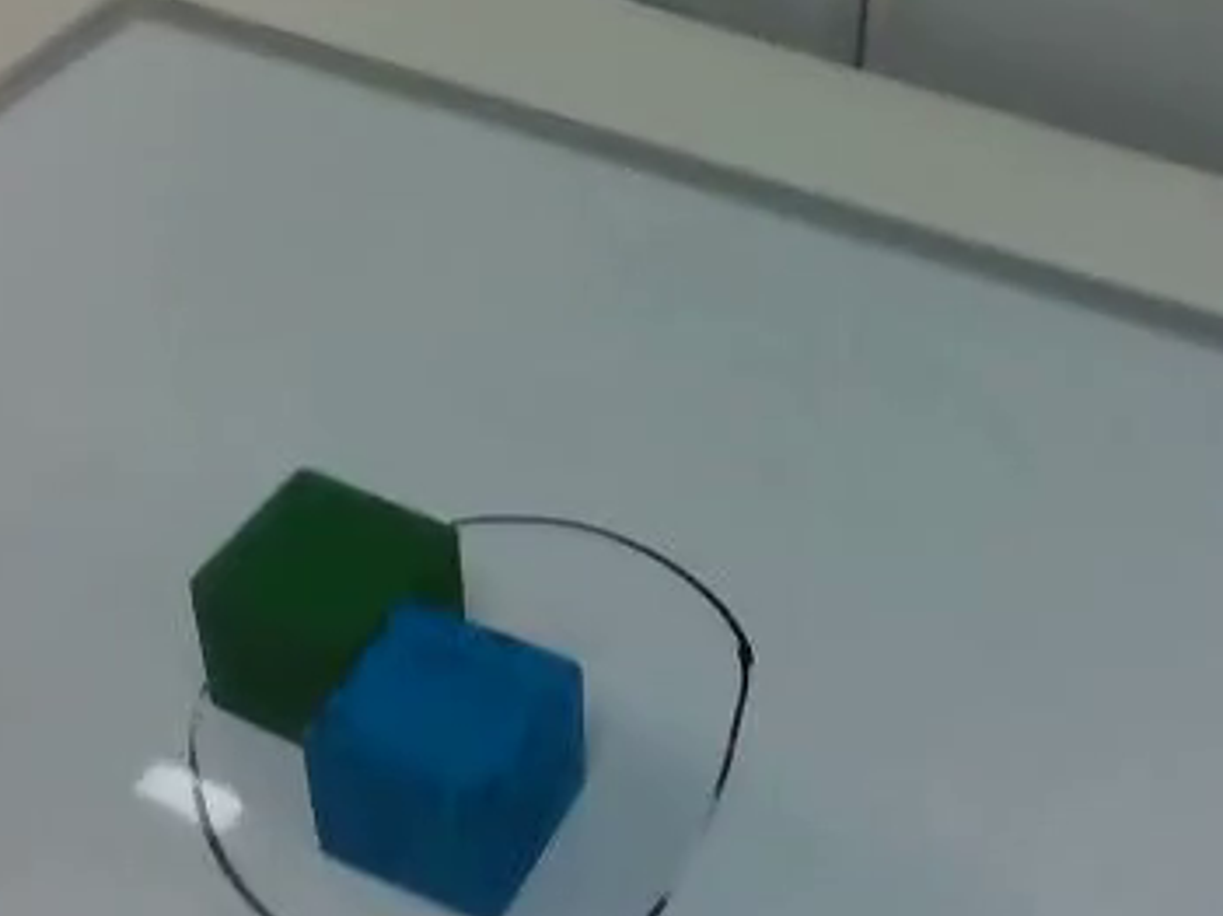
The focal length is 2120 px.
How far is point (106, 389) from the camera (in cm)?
66.5
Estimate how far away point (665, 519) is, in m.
0.617
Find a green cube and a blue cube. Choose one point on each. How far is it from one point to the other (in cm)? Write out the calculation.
Green cube: pixel (312, 589), depth ≈ 52.8 cm
Blue cube: pixel (452, 753), depth ≈ 48.7 cm
Offset in the image plane ≈ 5.1 cm
Depth offset = 52.8 − 48.7 = 4.1 cm
Distance = √(offset in the image plane² + depth offset²) = √(5.1² + 4.1²) = 6.5 cm
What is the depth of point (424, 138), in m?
0.762
